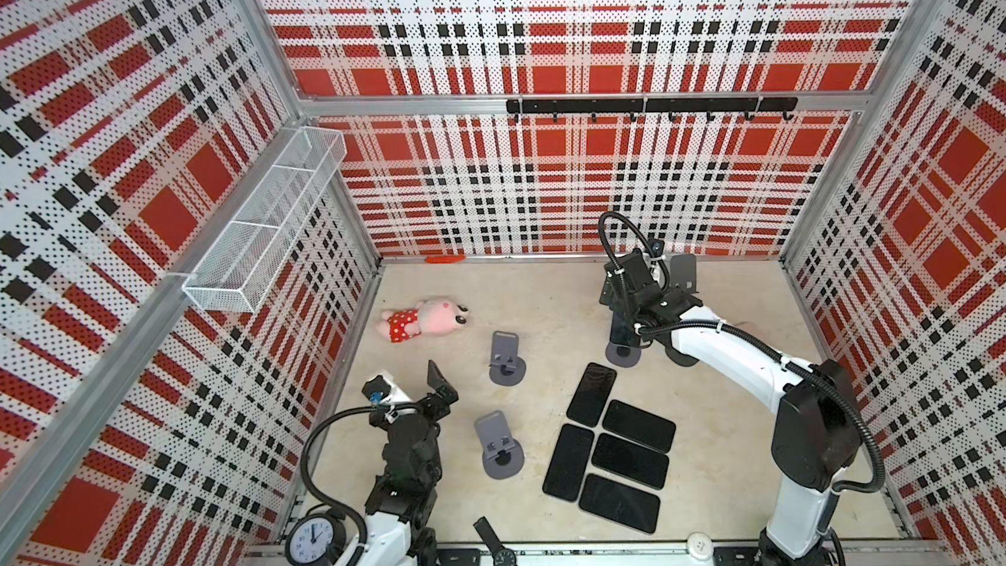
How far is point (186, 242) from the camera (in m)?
0.659
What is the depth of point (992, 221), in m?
0.682
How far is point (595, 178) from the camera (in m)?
1.096
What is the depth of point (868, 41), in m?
0.841
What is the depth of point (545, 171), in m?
1.083
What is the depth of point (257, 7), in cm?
77.2
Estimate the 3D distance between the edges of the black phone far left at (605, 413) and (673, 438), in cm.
15.2
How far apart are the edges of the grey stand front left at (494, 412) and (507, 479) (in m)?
0.148
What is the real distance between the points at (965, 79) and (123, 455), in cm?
136.4
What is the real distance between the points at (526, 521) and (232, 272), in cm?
65.5
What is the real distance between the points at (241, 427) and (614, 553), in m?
0.694
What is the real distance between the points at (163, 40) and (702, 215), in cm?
111.4
